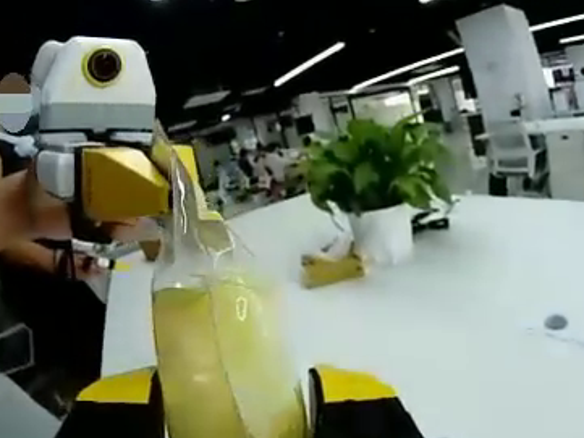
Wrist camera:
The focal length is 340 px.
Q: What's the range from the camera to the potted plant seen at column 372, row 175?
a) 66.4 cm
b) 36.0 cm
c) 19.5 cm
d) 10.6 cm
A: a
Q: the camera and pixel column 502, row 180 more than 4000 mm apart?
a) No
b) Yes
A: a
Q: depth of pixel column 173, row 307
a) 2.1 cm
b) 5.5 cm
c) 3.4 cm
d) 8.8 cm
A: d
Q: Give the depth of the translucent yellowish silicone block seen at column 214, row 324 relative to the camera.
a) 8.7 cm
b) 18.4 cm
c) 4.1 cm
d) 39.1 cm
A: a
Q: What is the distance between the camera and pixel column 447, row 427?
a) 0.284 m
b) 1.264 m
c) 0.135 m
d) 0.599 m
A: a
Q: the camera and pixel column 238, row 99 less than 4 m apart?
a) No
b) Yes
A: a
